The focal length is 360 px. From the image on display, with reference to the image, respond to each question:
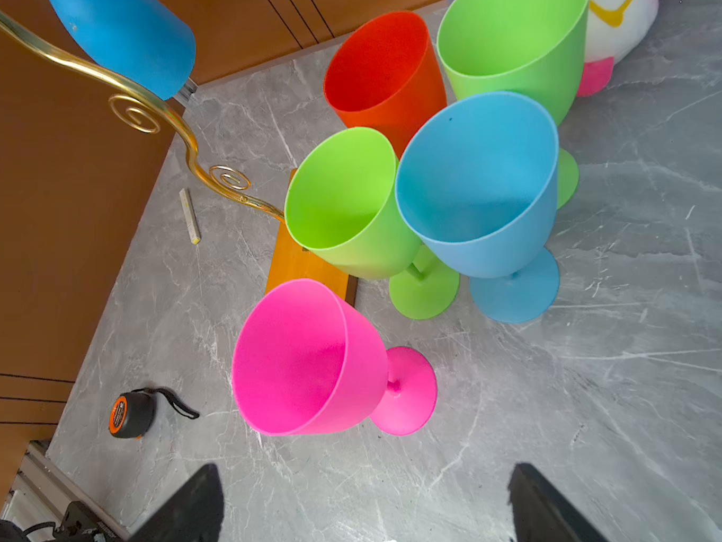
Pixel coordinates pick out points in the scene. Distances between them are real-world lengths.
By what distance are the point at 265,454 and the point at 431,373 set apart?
0.204 meters

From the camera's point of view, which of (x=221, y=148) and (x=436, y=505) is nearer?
(x=436, y=505)

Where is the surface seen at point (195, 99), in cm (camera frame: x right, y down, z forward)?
(-35.2, -34.1, 77.1)

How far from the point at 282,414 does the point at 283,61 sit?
0.615m

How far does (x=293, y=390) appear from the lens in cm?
24.8

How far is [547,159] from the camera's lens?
0.627ft

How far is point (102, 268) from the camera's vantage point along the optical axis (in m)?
0.718

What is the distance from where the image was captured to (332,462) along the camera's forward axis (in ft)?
1.130

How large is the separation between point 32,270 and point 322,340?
2.143ft

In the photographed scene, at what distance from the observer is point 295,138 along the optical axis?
21.78 inches

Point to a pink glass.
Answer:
(303,361)

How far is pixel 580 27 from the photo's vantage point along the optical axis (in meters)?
0.188

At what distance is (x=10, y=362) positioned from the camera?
617 mm

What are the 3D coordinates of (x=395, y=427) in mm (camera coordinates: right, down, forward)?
(32, 134, 323)

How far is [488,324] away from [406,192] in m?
0.161

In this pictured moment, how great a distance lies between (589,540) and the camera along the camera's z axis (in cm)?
6.5

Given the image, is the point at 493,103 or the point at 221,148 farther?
the point at 221,148

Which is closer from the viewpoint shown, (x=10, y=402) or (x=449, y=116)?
(x=449, y=116)
